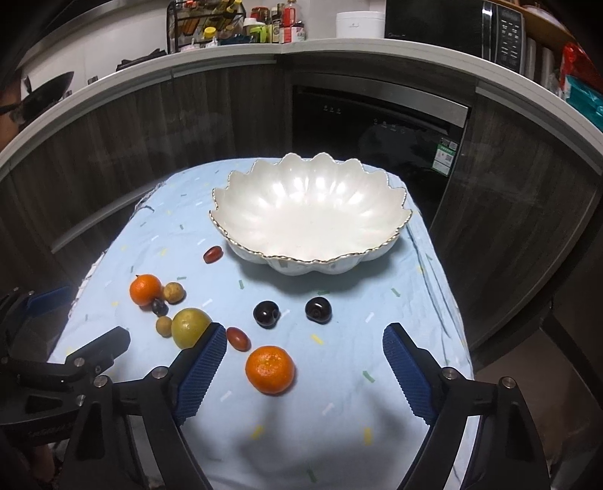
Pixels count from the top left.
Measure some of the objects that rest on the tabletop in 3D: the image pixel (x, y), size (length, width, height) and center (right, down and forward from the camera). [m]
- dark blueberry: [266, 313], [0.027, 0.022, 0.020], [-0.037, 0.075, 0.232] m
- dark blueberry: [318, 310], [0.027, 0.022, 0.018], [0.018, 0.071, 0.236] m

